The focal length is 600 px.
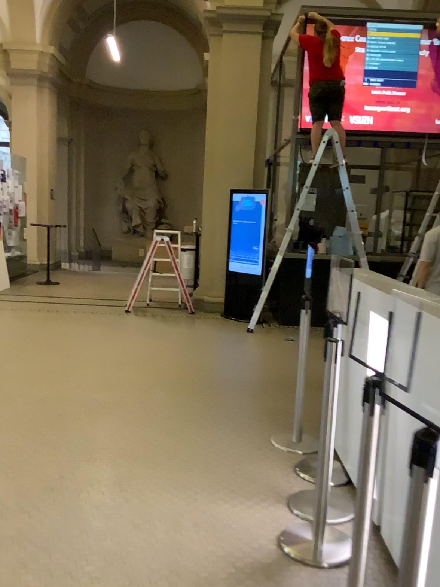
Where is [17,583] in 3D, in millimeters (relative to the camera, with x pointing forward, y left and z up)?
(2311, 799, -1145)

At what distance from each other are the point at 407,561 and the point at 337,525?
4.92ft

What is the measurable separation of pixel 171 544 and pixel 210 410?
185cm

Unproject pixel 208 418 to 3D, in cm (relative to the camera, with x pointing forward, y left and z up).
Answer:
(429, 9, -90)

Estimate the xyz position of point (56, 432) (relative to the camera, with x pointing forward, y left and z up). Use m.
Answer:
(3.85, 1.07, -0.91)

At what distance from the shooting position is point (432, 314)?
1.89 m

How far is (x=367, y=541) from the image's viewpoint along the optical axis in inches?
104

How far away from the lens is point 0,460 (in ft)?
11.2

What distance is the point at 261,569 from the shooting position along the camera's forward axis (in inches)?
98.8

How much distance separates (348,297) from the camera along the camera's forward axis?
3180 millimetres

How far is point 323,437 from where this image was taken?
3563mm

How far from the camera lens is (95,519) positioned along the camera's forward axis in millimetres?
2814

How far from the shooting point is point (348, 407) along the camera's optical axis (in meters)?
3.50

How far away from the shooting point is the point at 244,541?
2714 mm

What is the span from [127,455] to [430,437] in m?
2.44
